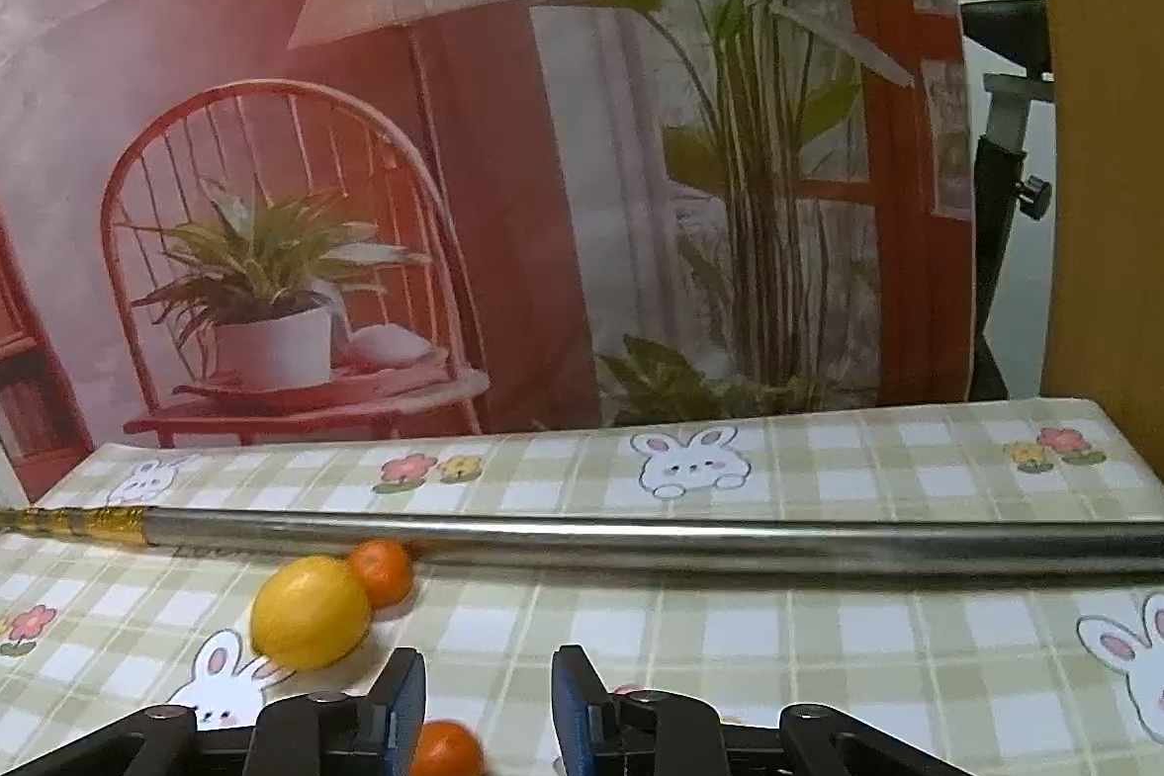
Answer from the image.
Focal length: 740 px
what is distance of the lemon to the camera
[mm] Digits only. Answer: 354
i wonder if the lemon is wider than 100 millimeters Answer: nope
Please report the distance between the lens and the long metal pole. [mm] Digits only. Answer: 341
